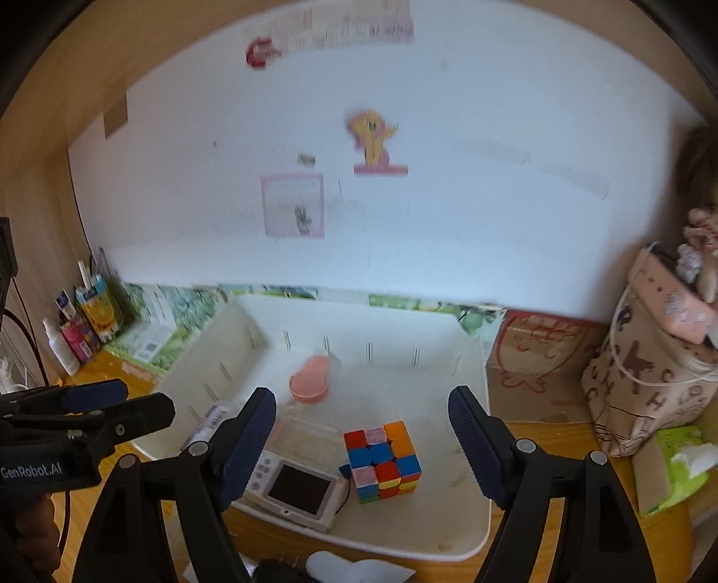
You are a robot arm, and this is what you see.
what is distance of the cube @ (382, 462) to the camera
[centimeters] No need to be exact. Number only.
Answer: 20
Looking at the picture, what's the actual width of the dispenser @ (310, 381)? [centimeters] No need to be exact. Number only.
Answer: 5
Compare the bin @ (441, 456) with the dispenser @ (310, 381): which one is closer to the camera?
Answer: bin
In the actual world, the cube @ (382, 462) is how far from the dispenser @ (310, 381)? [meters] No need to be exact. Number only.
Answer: 0.15
